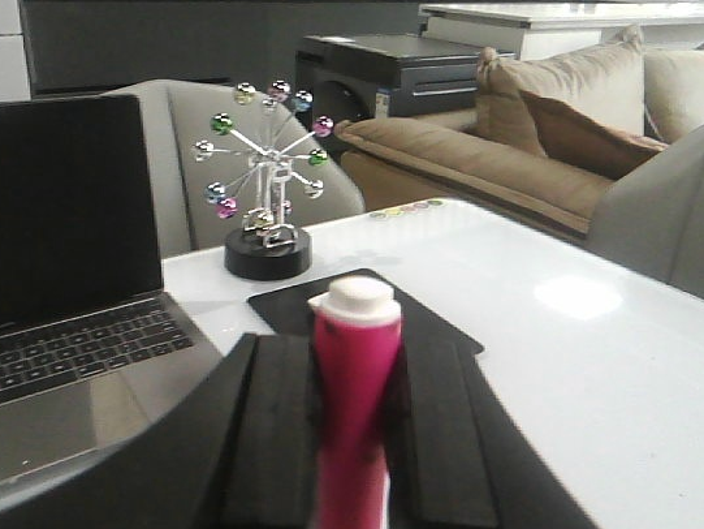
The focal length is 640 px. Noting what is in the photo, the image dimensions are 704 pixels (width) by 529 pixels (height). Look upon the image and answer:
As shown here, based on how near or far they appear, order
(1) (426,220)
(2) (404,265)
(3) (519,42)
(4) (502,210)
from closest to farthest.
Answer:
(2) (404,265) < (1) (426,220) < (4) (502,210) < (3) (519,42)

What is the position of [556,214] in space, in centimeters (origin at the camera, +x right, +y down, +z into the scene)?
(43.2, -10.6, 134.6)

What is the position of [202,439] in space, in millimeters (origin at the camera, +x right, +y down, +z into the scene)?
(-19, 22, 81)

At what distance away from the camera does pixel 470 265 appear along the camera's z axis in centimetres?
80.0

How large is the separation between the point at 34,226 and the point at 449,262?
468mm

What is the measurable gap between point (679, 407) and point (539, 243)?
0.352 metres

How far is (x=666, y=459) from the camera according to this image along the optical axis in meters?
0.495

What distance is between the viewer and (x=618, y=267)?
810 mm

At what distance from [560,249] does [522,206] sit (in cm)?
57.1

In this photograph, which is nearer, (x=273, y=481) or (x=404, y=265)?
(x=273, y=481)

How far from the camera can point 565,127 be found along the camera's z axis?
1.488m

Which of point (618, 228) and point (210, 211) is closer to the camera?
point (210, 211)

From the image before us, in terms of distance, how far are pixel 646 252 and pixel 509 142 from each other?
32.50 inches

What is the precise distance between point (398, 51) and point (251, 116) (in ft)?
3.930

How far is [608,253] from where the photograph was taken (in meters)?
1.056

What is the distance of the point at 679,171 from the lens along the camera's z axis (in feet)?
3.265

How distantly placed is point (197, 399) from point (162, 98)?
37.33 inches

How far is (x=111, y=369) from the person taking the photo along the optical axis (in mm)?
554

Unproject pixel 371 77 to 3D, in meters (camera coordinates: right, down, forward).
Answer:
(0.063, -0.601, 2.034)

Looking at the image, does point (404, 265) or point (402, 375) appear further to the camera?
point (404, 265)

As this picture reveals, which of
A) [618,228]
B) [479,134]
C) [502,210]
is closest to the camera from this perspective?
[618,228]

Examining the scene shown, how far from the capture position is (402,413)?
9.3 cm

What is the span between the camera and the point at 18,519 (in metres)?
0.066
